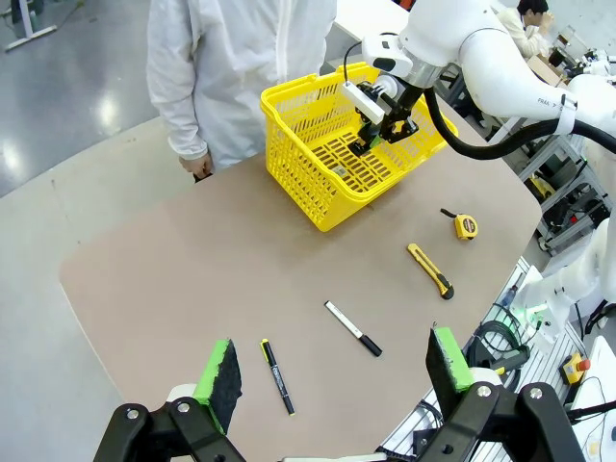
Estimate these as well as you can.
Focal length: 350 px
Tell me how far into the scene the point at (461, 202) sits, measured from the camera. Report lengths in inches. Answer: 33.2 inches
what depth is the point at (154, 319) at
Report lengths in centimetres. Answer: 52.4 centimetres
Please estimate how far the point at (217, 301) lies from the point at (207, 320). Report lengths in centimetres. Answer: 3.6 centimetres
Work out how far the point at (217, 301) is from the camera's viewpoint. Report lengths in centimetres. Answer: 56.7 centimetres
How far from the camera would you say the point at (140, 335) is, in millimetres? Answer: 505 millimetres
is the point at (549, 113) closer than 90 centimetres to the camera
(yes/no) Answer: yes
